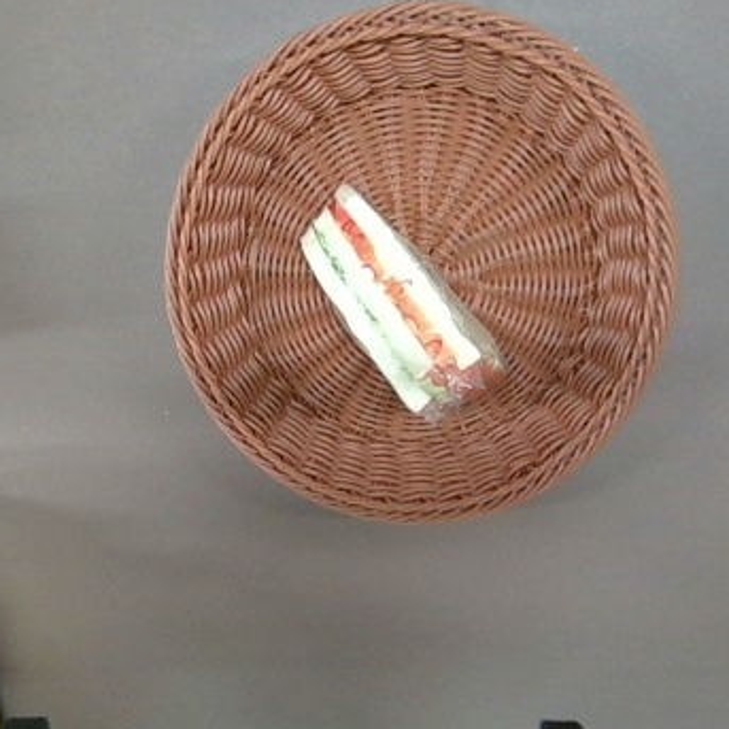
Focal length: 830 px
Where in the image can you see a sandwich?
column 394, row 302
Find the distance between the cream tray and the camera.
I can't answer that: there isn't a cream tray in the photo.
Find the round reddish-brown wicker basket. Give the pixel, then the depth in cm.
column 251, row 202, 50.5cm
